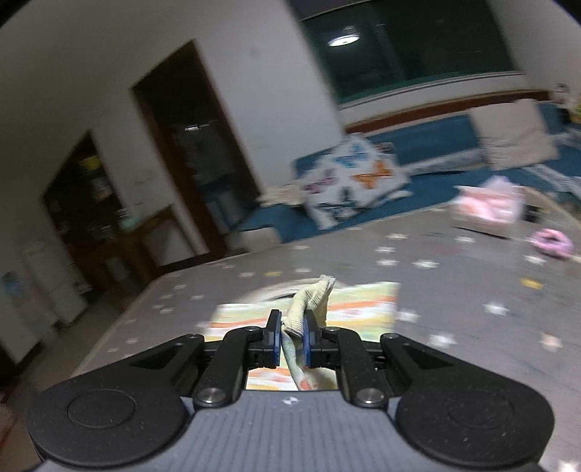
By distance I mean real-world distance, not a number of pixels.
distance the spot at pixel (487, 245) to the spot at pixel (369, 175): 1.2 m.
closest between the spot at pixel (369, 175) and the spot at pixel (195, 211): The spot at pixel (369, 175).
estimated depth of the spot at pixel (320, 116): 1.8 m.
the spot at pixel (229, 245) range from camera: 2.9 m.
